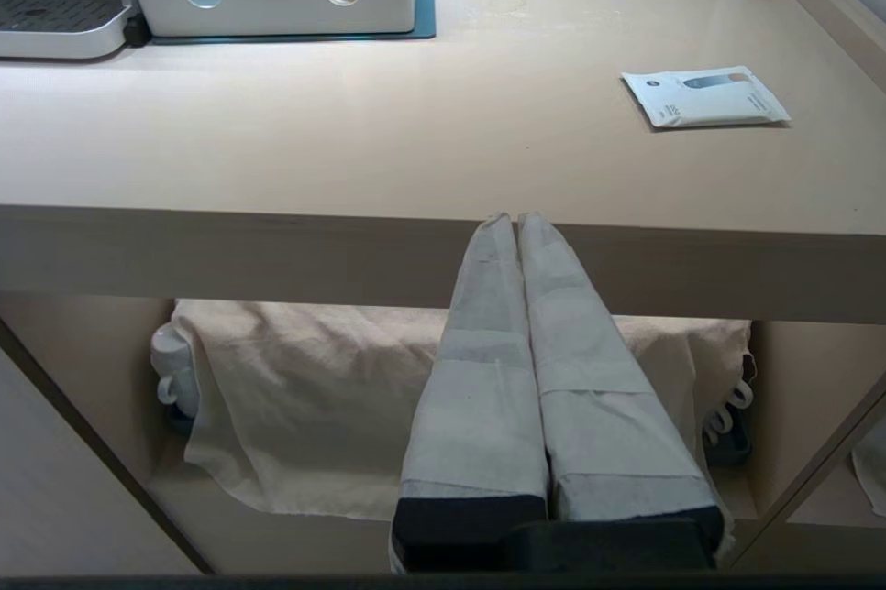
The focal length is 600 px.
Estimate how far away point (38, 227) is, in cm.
45.0
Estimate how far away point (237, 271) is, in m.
0.467
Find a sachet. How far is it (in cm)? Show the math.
Location: (703, 98)
Edges: (637, 101), (772, 93)
Apparent size = sqrt((772 - 637)^2 + (101 - 93)^2) = 135 px
Physical size ≈ 12.3 cm
Distance = focal length * physical size / apparent size = 600 * 12.3 / 135 = 54.7 cm
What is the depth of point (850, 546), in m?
0.808
